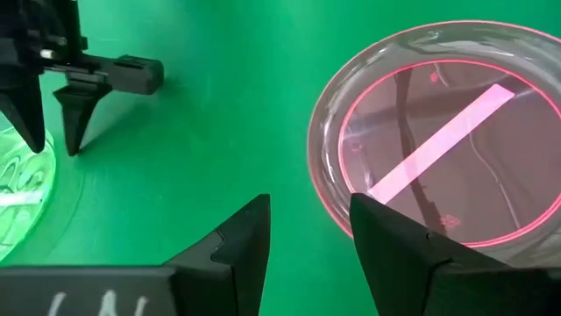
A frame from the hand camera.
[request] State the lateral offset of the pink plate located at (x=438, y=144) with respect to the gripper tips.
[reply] Just about 7.6 cm right.
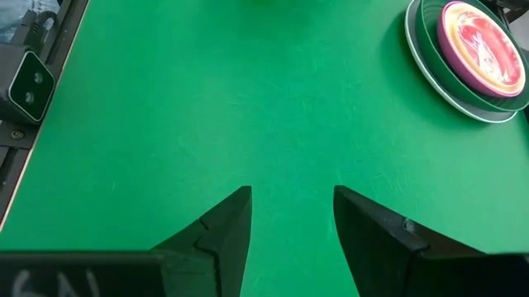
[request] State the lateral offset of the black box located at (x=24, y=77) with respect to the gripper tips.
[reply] Just about 18.1 cm left.
